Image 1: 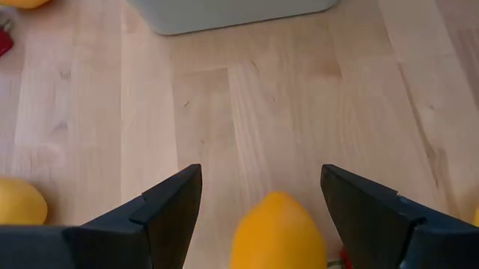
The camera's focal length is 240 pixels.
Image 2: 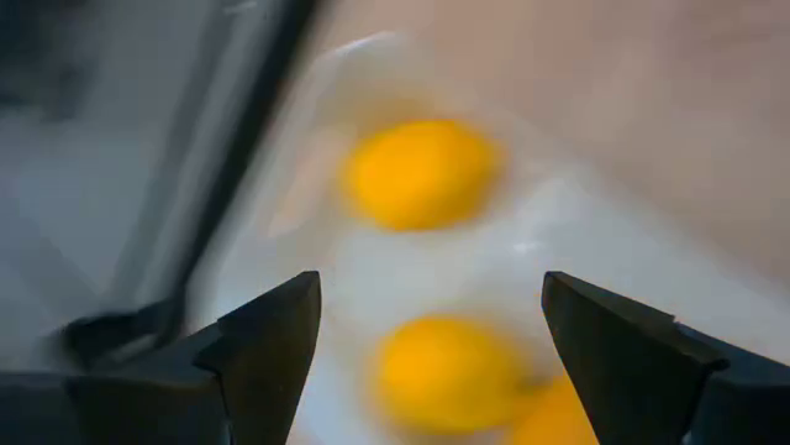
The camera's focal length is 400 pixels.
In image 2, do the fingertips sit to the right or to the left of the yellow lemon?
left
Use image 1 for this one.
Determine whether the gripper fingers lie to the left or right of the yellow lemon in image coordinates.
right
